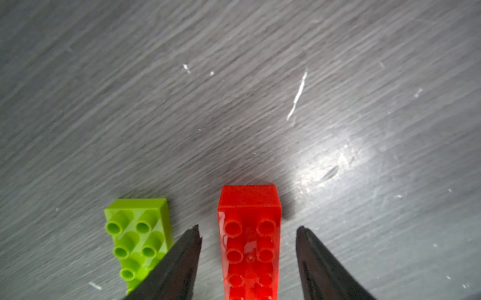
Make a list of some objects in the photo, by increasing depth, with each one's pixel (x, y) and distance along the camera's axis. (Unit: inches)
- red toy brick: [249, 216], 3.2 in
- green toy brick: [140, 230], 3.6 in

